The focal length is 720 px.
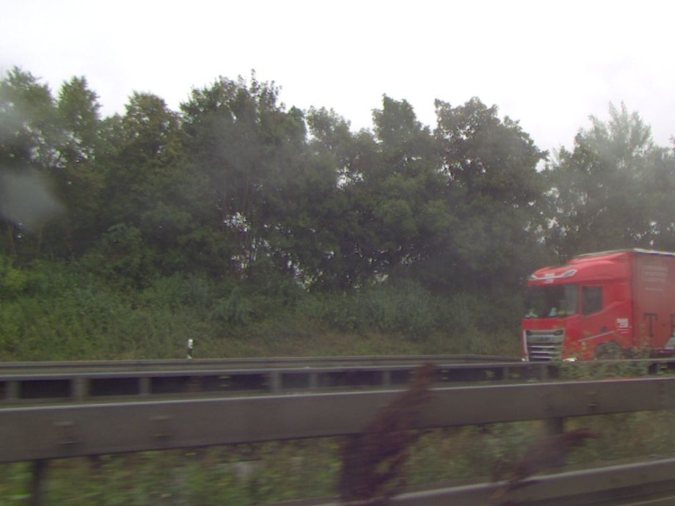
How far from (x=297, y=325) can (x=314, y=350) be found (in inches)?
60.2

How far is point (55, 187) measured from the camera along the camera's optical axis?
1211 inches

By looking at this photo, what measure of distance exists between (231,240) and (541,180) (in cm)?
1887

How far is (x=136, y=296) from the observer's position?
27.7 meters

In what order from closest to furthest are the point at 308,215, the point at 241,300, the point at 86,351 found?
the point at 86,351
the point at 241,300
the point at 308,215

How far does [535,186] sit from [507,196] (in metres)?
1.88

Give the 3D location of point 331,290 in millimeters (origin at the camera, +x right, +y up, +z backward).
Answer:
(-259, -1642, -33172)

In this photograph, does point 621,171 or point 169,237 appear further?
point 621,171

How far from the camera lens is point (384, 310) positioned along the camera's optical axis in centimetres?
3121

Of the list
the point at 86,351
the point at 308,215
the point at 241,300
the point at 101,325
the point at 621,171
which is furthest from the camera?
the point at 621,171

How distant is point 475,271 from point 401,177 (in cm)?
692

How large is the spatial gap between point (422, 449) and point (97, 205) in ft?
94.2

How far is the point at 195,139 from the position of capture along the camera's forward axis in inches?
1228

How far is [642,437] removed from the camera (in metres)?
5.63

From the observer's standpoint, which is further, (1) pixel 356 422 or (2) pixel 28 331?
(2) pixel 28 331

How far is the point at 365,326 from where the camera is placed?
30.9m

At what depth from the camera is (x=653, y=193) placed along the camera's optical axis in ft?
149

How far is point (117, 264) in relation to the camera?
102 ft

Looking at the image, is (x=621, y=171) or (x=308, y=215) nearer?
(x=308, y=215)

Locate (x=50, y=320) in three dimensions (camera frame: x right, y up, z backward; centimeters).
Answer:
(-947, -220, -2455)

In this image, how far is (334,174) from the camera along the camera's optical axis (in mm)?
31898

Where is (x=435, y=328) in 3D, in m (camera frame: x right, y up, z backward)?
(4.19, -3.11, -30.44)

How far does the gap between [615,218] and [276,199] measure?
70.7 feet
